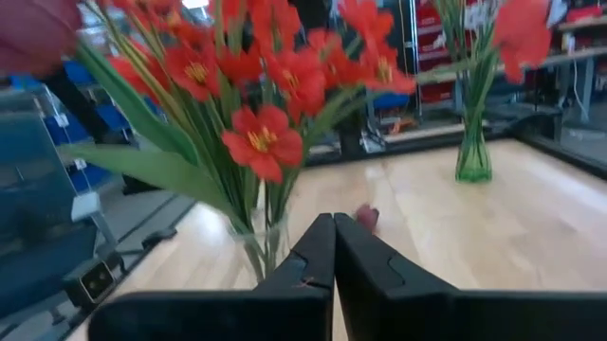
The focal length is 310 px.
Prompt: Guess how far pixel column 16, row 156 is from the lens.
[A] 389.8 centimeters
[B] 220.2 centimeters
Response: B

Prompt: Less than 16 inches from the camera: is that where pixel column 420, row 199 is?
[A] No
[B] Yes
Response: A

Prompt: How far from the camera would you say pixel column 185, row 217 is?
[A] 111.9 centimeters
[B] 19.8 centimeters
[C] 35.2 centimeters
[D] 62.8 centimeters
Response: D

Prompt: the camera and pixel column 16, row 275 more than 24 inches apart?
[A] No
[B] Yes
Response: B

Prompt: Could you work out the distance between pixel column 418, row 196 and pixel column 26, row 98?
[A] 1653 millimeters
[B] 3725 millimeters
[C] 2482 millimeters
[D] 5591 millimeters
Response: B

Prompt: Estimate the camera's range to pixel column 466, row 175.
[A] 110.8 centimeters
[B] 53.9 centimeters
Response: B

